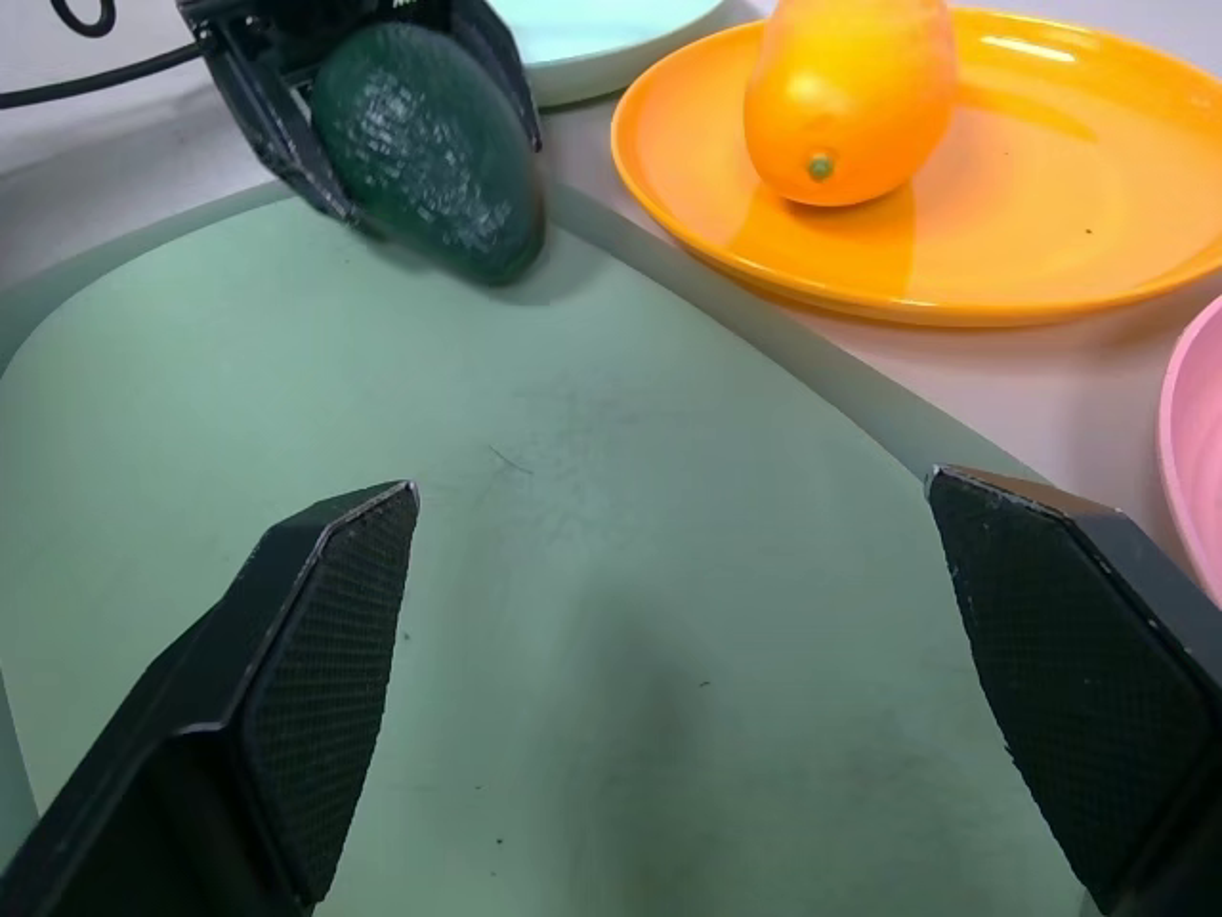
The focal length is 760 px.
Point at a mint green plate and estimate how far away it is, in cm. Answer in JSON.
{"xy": [684, 692], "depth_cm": 13.8}
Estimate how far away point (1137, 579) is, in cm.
6.6
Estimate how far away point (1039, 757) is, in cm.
7.6
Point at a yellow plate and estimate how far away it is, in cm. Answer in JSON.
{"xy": [1066, 199], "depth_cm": 22.7}
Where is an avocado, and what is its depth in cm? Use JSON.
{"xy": [426, 144], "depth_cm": 20.5}
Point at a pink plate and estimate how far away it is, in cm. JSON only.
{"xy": [1190, 405], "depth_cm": 15.6}
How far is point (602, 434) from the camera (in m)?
0.181
